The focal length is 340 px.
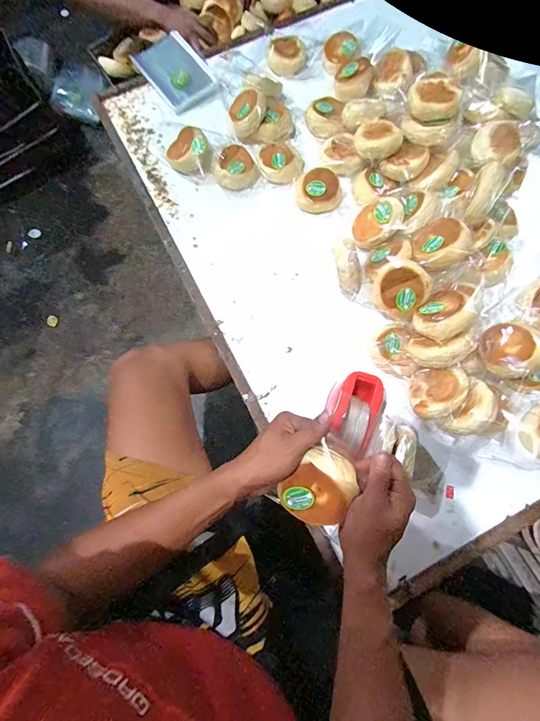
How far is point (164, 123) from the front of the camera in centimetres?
77.8

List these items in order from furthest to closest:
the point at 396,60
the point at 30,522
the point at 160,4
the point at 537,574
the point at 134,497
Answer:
1. the point at 160,4
2. the point at 30,522
3. the point at 396,60
4. the point at 537,574
5. the point at 134,497

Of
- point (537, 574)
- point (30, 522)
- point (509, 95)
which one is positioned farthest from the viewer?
point (30, 522)

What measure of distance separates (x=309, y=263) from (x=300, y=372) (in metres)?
0.23

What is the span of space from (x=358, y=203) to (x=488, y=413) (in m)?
0.46

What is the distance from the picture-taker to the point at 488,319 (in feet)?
1.96

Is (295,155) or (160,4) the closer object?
(295,155)

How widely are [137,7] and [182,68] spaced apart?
16.28 inches

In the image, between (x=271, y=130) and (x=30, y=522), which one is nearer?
(x=271, y=130)

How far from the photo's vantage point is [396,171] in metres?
0.69

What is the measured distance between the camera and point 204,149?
0.70 meters

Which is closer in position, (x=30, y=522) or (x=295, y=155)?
(x=295, y=155)

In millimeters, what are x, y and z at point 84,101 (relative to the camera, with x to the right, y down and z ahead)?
(-616, -859, 1123)

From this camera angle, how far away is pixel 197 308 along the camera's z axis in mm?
664

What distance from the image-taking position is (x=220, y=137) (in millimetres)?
716

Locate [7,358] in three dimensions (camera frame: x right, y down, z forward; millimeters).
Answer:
(-734, -6, 945)

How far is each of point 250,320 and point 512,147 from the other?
0.60m

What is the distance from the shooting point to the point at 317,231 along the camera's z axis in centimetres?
69.7

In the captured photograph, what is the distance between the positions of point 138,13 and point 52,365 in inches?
40.62

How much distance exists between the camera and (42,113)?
98.9cm

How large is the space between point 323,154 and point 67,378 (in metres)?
0.85

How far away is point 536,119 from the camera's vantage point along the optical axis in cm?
71.4

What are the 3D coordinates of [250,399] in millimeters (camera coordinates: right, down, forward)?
(-34, 69, 604)
